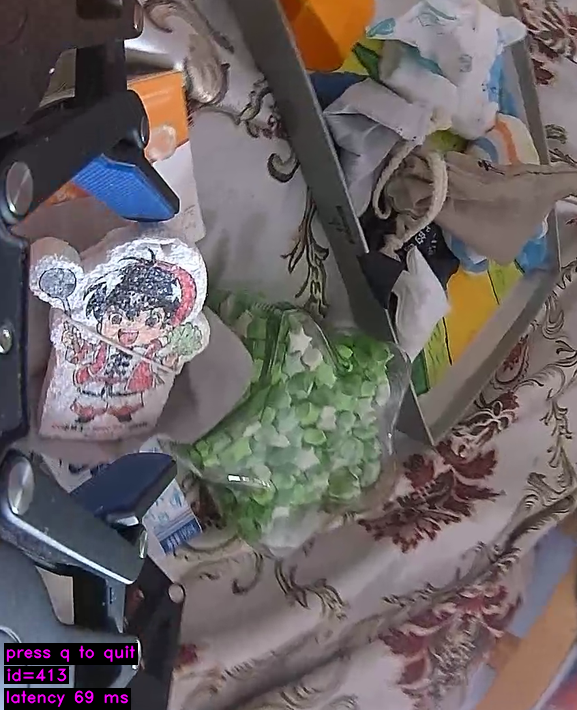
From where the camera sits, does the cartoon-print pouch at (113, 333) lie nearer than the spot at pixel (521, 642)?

Yes.

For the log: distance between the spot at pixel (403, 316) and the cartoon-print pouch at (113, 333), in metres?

0.167 metres.

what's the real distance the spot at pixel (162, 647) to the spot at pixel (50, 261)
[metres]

0.149 metres.

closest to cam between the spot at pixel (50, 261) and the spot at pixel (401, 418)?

The spot at pixel (50, 261).

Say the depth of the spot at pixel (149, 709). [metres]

0.160 metres.

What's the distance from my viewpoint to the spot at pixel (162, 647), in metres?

0.174 metres.

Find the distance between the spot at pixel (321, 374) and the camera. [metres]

0.257 metres.

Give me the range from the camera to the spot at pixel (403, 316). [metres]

0.277 metres.

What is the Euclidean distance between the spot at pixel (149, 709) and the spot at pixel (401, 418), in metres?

0.243 metres.

